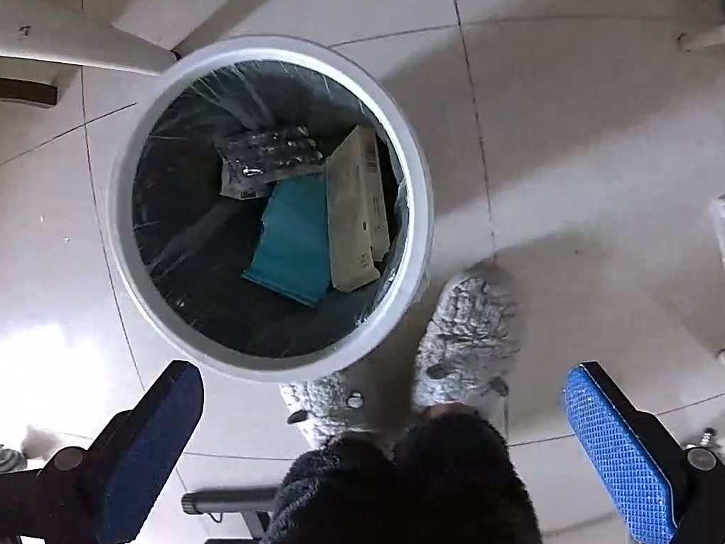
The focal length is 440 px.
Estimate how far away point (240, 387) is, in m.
0.612
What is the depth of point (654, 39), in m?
0.460
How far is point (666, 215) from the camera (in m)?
0.501
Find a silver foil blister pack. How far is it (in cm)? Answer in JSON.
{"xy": [270, 157], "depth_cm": 41.7}
